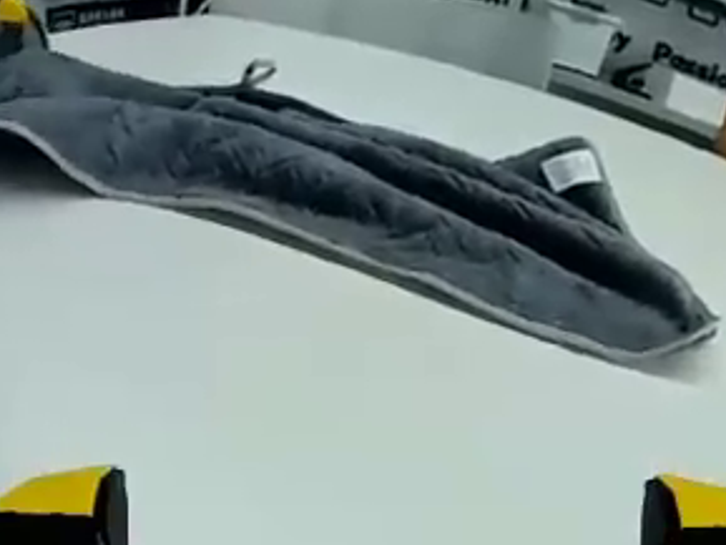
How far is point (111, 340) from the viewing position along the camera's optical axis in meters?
0.216

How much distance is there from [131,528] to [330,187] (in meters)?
0.246

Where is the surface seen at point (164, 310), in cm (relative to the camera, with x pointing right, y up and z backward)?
(-9.5, -1.9, -24.1)

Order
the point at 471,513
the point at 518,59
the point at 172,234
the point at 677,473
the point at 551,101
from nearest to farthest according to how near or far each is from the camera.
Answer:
the point at 471,513 → the point at 677,473 → the point at 172,234 → the point at 551,101 → the point at 518,59

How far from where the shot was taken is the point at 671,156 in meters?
0.727

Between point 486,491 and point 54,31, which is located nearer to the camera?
point 486,491

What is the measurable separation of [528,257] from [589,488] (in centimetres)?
16.8

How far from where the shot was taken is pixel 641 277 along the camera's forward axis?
0.310 meters

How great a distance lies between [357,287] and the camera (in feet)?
0.942

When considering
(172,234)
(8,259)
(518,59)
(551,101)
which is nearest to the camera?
(8,259)

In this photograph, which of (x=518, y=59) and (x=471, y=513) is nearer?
(x=471, y=513)

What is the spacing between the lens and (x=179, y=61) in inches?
26.26

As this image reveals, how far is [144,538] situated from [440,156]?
0.333 metres

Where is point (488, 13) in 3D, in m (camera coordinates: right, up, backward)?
(0.602, 1.241, -2.281)

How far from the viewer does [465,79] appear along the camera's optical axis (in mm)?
894

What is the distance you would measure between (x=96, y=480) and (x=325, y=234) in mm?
237

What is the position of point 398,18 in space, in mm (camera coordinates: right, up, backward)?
(170, 1269, -2435)

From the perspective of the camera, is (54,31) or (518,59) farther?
(518,59)

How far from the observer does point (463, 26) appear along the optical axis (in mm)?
2347

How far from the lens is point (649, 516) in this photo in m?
0.094

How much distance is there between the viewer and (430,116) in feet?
2.034

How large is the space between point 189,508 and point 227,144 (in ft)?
0.844

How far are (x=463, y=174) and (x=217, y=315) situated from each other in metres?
0.201
